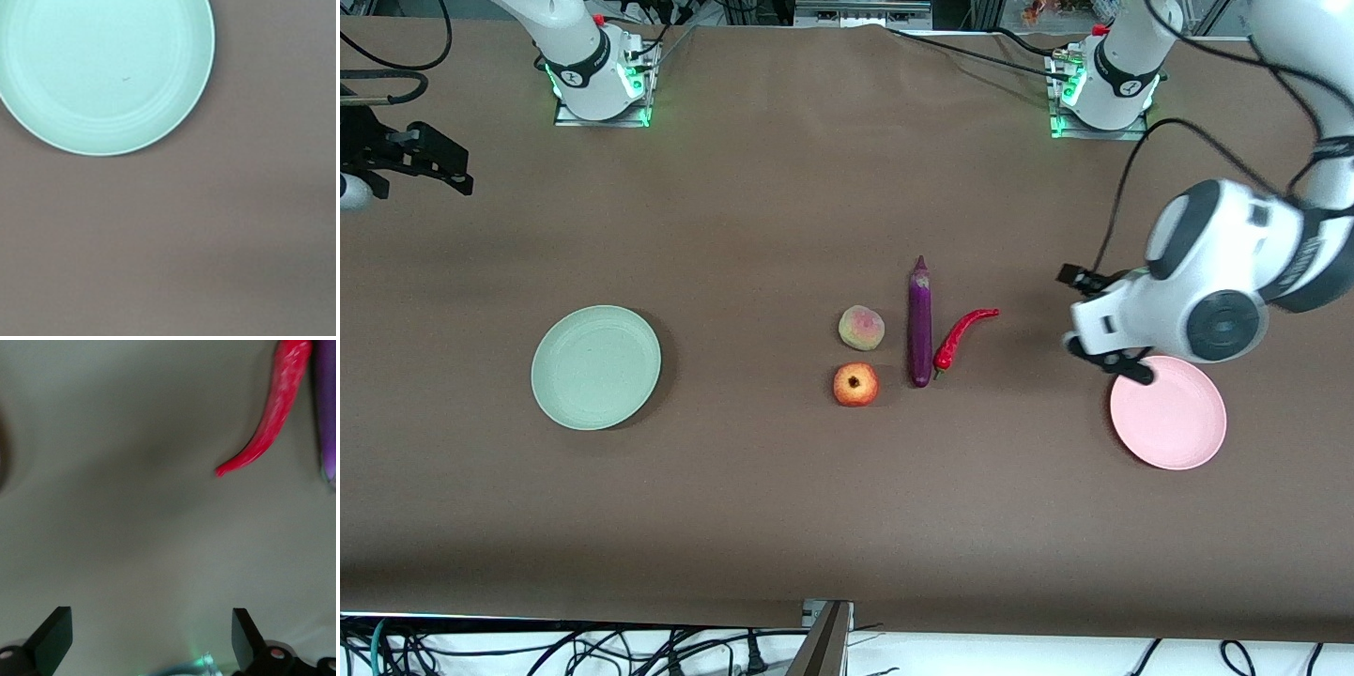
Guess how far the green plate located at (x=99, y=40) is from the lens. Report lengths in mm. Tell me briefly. 564 mm from the camera.
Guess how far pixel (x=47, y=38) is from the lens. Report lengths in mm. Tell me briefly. 558 mm from the camera.
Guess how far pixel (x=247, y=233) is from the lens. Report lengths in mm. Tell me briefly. 628 mm from the camera.
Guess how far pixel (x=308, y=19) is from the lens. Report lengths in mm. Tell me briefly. 582 mm from the camera.
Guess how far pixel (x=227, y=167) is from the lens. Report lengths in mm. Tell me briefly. 610 mm from the camera.
